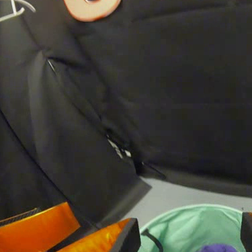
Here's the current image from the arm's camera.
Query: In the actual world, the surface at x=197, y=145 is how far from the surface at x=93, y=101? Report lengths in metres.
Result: 0.577 metres.
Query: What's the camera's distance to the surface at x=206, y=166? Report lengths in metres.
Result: 0.942 metres.
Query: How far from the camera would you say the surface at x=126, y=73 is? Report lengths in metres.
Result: 0.866 metres.
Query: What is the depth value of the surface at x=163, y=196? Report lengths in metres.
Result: 1.090 metres.
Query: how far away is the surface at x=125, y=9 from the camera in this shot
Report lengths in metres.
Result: 0.669 metres.
